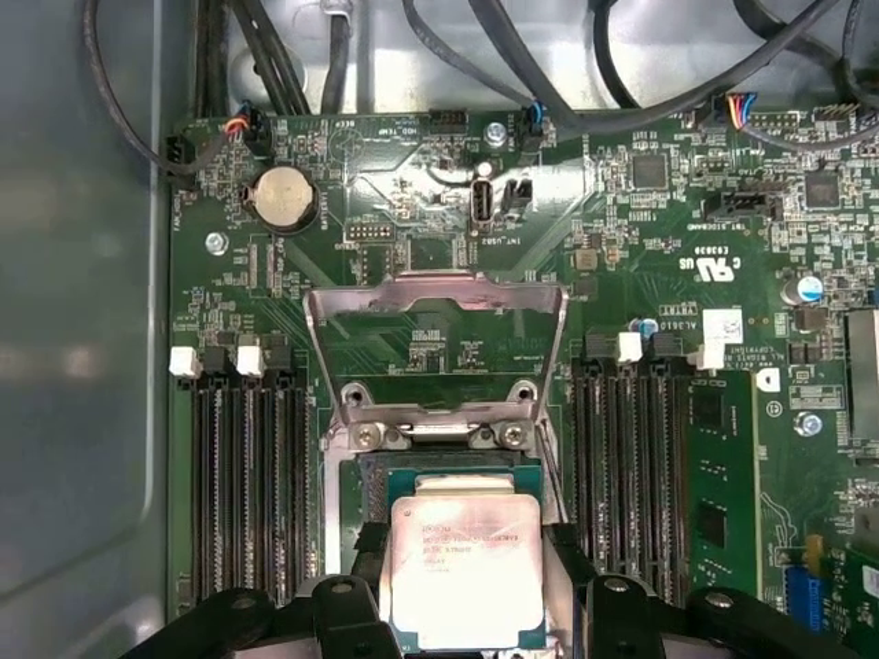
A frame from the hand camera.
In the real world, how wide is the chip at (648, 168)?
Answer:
roughly 0.012 m
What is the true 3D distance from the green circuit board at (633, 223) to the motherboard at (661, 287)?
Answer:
Close to 0.023 m.
